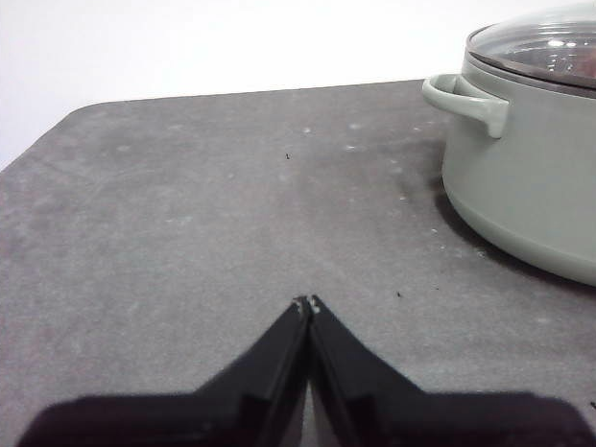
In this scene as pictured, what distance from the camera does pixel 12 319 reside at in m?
0.314

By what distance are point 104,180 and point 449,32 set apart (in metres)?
0.597

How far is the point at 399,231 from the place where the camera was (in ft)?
1.216

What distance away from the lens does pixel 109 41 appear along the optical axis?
0.707 metres

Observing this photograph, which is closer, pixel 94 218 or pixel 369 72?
pixel 94 218

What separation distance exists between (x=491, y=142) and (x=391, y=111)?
35.3 cm

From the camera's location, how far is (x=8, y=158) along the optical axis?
770mm

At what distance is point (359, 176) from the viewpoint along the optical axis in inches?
18.26

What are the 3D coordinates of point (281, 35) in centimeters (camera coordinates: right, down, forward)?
(-2.7, -30.9, 71.9)

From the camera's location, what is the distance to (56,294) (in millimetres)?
335

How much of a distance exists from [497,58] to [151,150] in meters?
0.426

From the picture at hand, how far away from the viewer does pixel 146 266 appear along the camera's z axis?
356mm

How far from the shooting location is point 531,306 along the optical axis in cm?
28.7

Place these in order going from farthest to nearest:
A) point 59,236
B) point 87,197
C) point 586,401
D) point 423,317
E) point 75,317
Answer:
1. point 87,197
2. point 59,236
3. point 75,317
4. point 423,317
5. point 586,401

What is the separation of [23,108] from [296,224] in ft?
1.994

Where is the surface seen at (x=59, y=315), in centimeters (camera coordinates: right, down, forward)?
(-16.9, 6.5, 31.6)

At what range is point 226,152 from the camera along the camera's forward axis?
1.776 ft

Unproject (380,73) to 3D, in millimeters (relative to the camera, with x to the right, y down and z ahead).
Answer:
(145, -264, 762)

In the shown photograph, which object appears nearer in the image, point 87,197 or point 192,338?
point 192,338

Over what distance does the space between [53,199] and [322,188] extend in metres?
0.283

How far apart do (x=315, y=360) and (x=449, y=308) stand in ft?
0.694

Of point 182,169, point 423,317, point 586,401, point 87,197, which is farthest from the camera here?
point 182,169

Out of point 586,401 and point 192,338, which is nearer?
point 586,401
